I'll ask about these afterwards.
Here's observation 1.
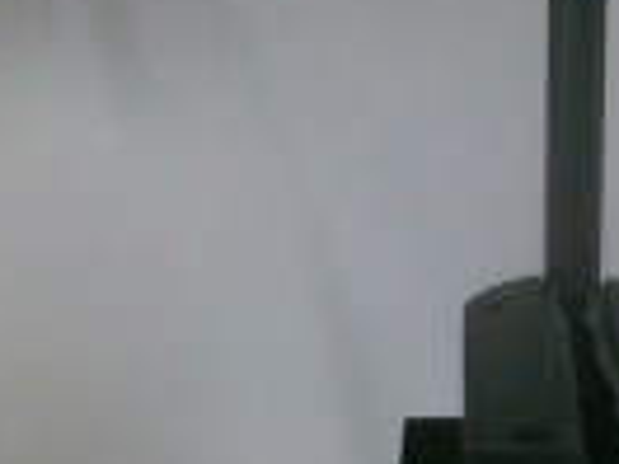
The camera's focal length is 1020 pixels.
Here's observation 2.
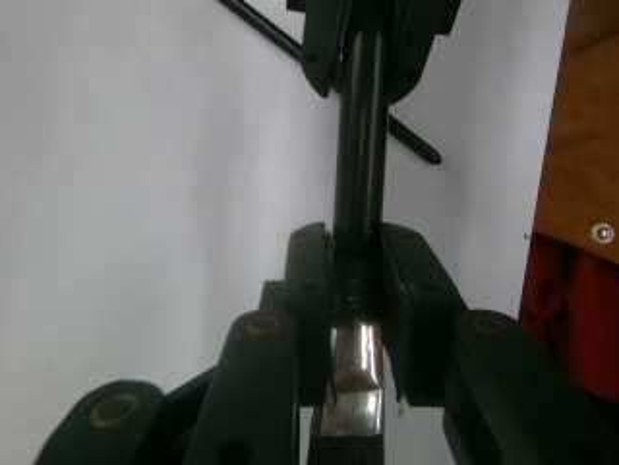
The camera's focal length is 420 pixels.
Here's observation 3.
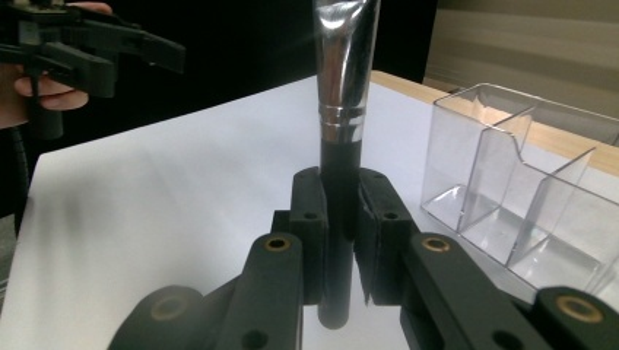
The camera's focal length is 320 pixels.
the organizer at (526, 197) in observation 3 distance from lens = 19 cm
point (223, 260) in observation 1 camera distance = 27 cm
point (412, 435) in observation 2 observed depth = 16 cm
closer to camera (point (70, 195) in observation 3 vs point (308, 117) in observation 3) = point (70, 195) in observation 3
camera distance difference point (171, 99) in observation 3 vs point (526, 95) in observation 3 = 55 cm
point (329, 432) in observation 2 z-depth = 9 cm
